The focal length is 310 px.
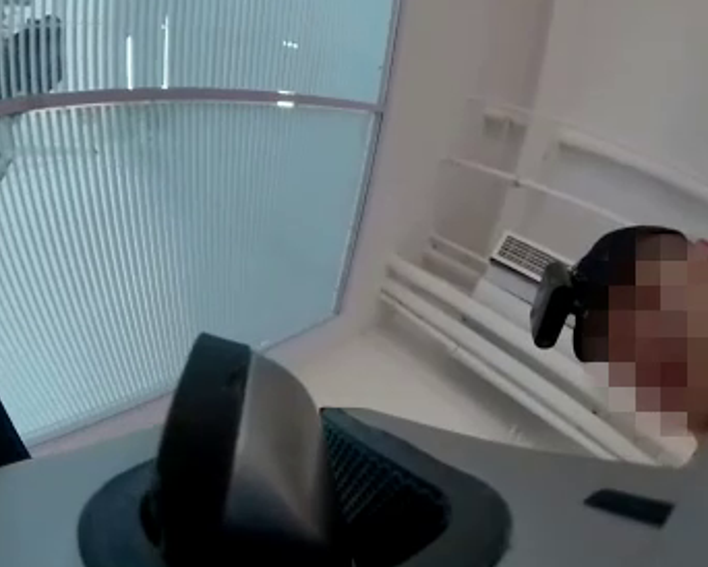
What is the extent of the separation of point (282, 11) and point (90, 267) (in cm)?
95.1

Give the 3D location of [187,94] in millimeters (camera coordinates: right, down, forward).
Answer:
(-413, -492, 644)

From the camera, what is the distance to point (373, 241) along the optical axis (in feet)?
5.56

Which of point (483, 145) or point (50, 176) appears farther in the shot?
point (483, 145)

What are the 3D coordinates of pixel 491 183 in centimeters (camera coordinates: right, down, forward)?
(94.9, -66.0, 204.5)

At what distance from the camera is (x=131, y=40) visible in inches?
18.84

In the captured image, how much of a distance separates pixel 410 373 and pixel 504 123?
1745 mm

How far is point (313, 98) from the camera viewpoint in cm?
96.5

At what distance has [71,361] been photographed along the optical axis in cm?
75.0

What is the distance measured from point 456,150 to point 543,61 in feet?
2.56

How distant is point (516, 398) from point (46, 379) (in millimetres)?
2131

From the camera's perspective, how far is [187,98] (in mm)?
651

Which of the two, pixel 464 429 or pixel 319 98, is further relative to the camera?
pixel 464 429

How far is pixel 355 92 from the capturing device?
1091 millimetres

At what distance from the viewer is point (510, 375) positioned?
1.65 m

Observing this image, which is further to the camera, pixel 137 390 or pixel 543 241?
pixel 543 241

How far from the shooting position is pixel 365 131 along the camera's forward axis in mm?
1250
